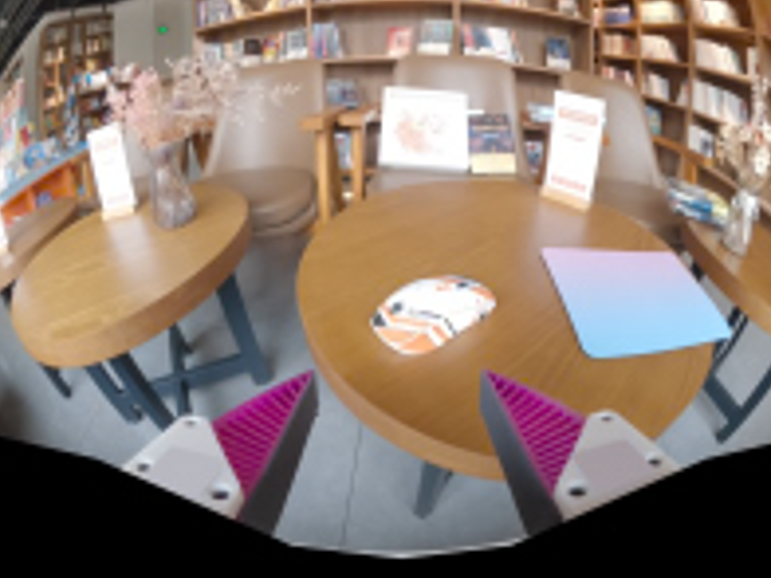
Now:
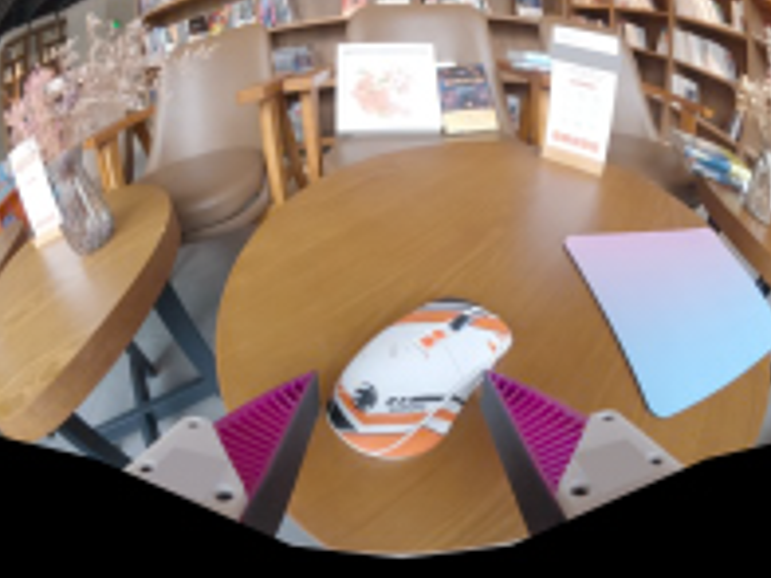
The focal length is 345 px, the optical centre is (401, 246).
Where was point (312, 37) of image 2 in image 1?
[359, 72]
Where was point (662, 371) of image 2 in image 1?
[598, 333]
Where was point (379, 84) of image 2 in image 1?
[418, 125]
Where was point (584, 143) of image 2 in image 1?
[575, 185]
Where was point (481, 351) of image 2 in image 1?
[468, 296]
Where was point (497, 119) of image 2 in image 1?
[516, 164]
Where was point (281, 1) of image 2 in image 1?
[332, 36]
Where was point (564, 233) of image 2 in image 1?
[542, 246]
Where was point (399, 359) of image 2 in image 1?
[419, 292]
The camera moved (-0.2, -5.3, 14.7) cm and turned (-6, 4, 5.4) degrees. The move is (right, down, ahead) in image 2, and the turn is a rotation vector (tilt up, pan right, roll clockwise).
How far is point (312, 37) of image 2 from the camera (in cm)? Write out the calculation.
Same point in image 1: (359, 72)
Lens distortion: too large to triangulate
Depth by eye ~ 171.7 cm
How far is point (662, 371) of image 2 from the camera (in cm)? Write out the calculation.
Same point in image 1: (598, 333)
Lens distortion: too large to triangulate
Depth by eye ~ 18.3 cm
